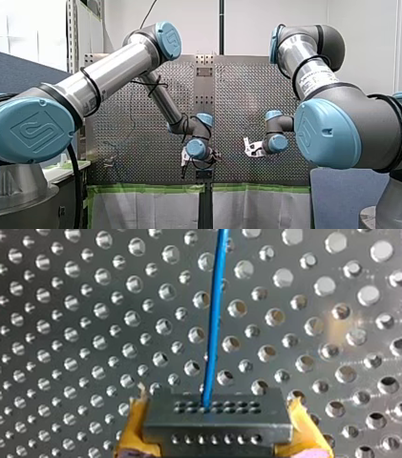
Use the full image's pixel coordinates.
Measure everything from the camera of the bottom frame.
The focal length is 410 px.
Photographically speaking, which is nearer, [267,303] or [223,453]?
[223,453]

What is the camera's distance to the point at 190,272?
216 mm

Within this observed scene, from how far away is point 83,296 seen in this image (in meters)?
0.244

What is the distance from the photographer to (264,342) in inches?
8.41

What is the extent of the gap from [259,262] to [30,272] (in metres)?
0.140

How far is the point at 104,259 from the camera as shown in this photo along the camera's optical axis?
0.232 meters

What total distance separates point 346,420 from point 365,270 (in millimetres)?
76

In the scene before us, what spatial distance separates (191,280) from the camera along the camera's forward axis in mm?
218

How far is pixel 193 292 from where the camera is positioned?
21.9cm

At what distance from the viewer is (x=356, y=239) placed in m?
0.185

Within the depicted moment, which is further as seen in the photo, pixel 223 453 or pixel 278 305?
pixel 278 305

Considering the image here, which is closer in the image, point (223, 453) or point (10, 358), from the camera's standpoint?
point (223, 453)

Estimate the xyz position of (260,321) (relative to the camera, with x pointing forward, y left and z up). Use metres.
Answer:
(0.211, -0.031, 0.011)

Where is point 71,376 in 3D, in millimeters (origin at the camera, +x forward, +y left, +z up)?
(264, 82, -21)

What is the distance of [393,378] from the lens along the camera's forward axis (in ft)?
0.649

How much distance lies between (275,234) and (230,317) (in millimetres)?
47

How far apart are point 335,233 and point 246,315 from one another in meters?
0.057

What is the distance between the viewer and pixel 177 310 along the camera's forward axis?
226 millimetres

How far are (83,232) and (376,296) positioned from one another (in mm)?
156

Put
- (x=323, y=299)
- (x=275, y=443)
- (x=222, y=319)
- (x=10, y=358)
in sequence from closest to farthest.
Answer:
(x=275, y=443) → (x=323, y=299) → (x=222, y=319) → (x=10, y=358)

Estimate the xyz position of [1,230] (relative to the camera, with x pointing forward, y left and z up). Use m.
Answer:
(0.250, 0.118, 0.066)

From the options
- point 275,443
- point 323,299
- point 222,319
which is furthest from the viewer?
point 222,319
